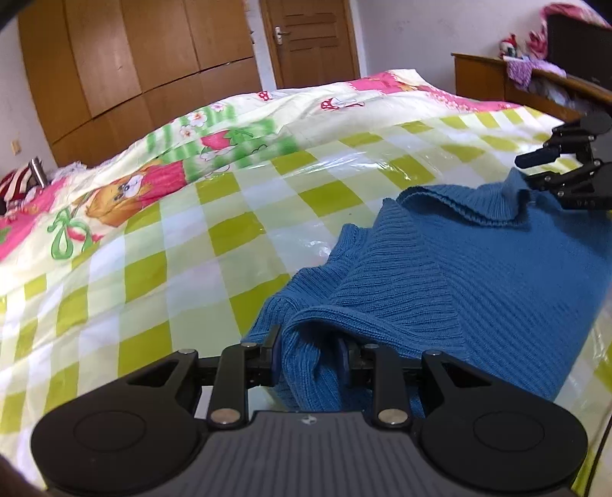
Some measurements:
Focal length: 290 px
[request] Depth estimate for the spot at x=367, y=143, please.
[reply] Around 397 mm.
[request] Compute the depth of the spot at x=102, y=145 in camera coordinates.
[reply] Around 1533 mm.
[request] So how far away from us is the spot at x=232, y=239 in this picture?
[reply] Around 289 mm.
